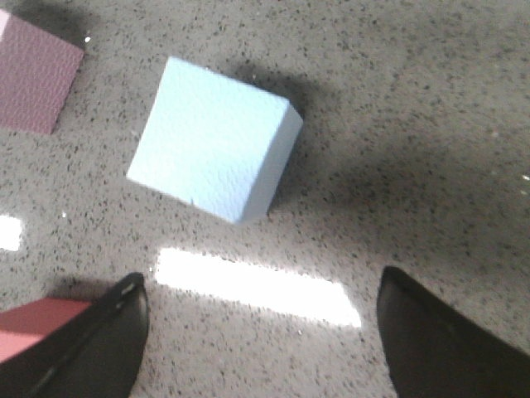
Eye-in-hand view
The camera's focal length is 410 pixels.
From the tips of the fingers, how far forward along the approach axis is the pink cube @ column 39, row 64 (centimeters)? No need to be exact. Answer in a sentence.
The approach depth from the fingertips to the pink cube @ column 39, row 64 is about 14cm.
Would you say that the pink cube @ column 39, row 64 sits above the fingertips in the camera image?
Yes.
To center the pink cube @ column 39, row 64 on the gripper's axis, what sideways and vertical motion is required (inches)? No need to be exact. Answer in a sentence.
Aligning the claw with the pink cube @ column 39, row 64 in the end effector's frame takes 5in to the left and 2in up.
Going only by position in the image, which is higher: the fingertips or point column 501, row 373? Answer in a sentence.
In the image, the fingertips appear higher than point column 501, row 373.
